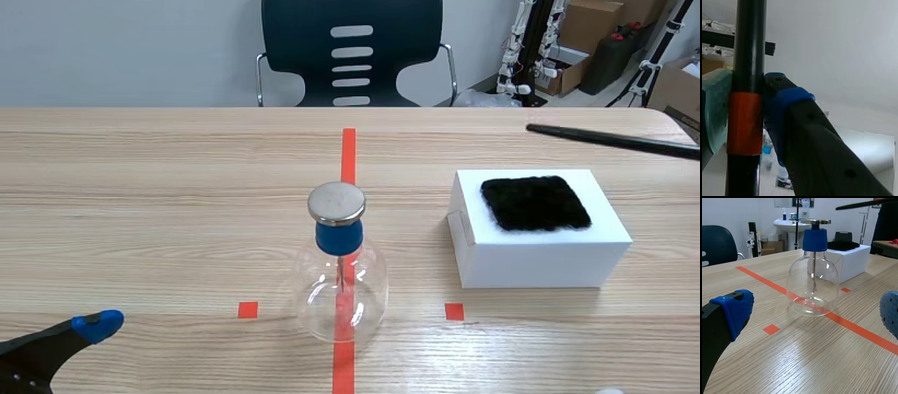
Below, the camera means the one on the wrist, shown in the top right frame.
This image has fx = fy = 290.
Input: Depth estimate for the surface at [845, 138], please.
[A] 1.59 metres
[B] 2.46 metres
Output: [B]
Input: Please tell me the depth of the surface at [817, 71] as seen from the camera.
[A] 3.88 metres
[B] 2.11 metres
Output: [B]
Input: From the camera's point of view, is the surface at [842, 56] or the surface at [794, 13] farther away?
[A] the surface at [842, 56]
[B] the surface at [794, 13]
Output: [A]
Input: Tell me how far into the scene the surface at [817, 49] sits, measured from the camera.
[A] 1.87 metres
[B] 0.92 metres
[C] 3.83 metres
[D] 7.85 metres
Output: [A]
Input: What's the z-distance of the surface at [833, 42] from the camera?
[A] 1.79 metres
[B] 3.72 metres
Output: [A]
